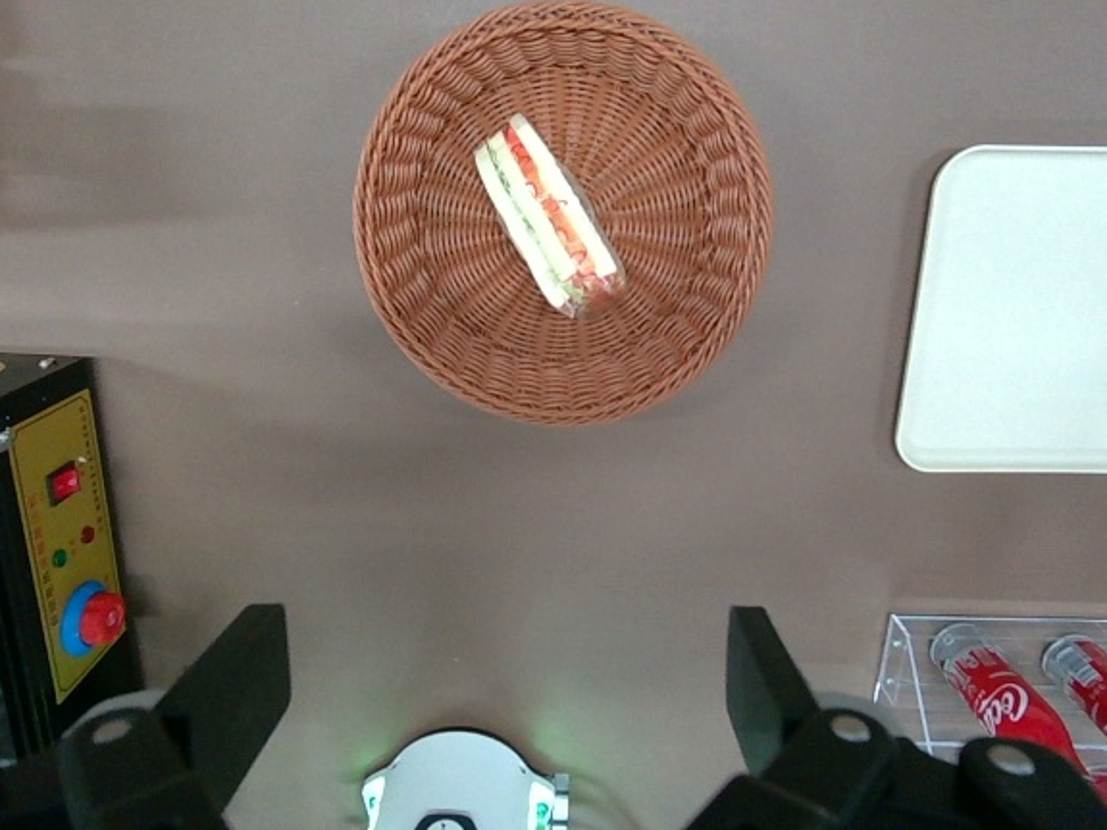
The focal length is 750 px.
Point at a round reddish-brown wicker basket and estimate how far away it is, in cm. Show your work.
Position in the image: (430, 311)
Edge pixels: (563, 2), (563, 424)
Apparent size = 424 - 2 = 422 px
Real size ≈ 29.1 cm
Distance = focal length · real size / apparent size = 750 · 29.1 / 422 = 51.7 cm
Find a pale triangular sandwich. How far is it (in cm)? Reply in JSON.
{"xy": [547, 216], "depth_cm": 48.4}
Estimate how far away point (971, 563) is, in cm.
66.9
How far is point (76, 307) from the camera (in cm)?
59.6
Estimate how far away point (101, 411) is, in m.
0.623
